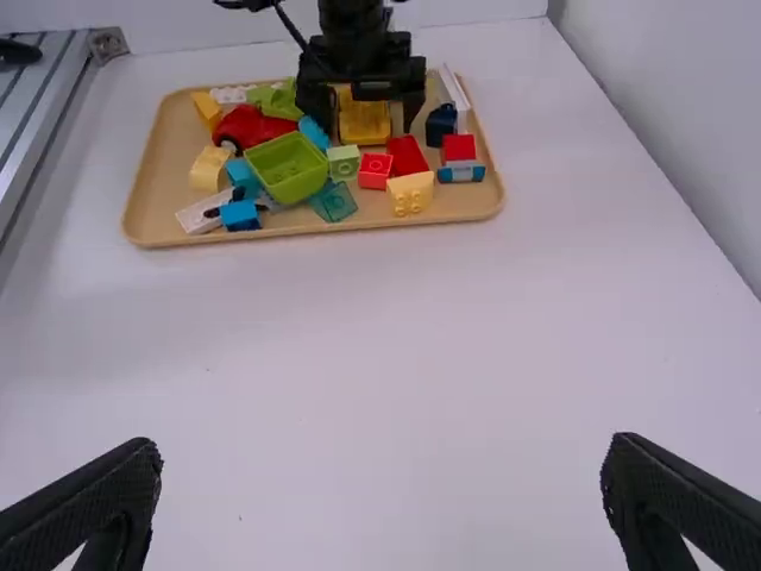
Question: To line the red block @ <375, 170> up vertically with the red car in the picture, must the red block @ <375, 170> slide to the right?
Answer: no

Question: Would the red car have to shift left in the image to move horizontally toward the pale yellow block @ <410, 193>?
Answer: no

